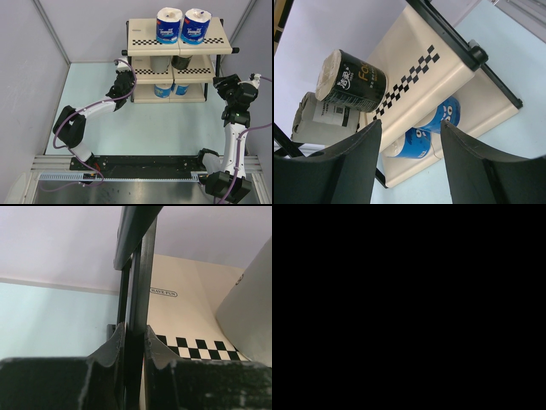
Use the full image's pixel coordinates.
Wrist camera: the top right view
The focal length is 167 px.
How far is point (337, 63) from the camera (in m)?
0.27
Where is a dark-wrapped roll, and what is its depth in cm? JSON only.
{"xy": [352, 80], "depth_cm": 28.0}
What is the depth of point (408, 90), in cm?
27.9
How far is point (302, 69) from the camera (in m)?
0.60
